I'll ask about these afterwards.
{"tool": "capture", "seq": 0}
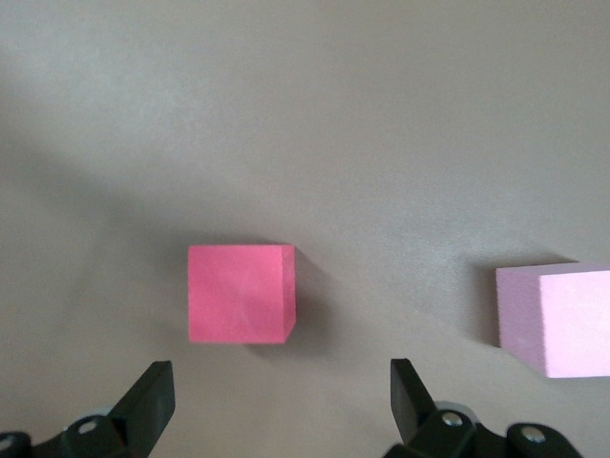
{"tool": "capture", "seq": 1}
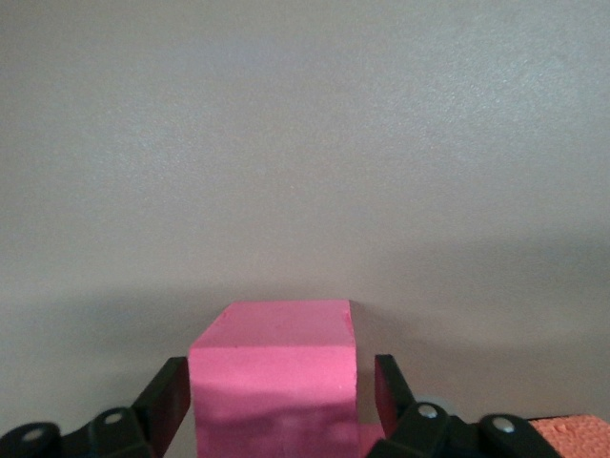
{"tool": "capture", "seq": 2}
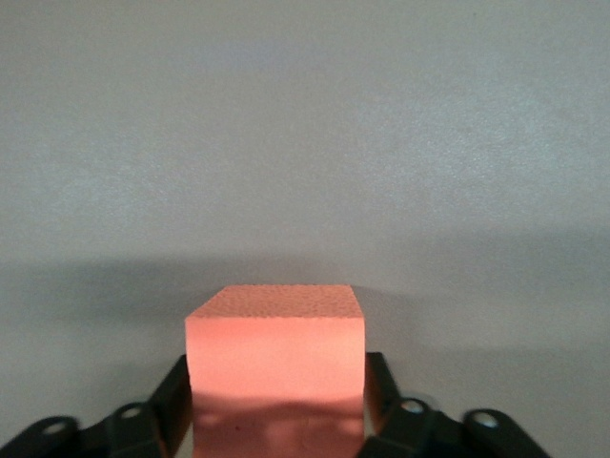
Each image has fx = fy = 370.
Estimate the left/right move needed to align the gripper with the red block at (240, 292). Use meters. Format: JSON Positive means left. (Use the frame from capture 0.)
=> {"left_m": 0.029}
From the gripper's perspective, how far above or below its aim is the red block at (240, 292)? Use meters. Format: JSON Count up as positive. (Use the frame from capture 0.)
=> {"up_m": 0.015}
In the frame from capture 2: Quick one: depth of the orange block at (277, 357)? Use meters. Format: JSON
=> {"answer_m": 0.120}
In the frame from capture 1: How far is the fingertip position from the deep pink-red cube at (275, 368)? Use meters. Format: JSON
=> {"answer_m": 0.037}
